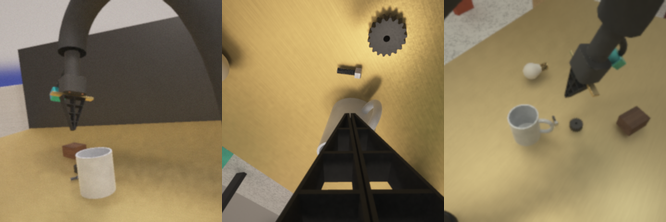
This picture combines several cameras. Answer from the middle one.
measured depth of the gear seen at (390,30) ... 15.7 cm.
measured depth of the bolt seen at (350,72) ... 20.8 cm.
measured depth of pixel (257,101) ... 30.7 cm.
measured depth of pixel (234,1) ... 19.1 cm.
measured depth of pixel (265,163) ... 49.7 cm.
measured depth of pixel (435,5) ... 15.0 cm.
